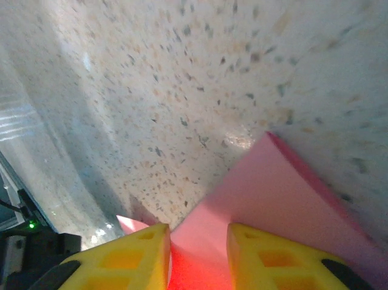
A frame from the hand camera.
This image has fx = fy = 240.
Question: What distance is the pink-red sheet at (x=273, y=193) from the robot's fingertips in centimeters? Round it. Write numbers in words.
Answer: Three centimetres.

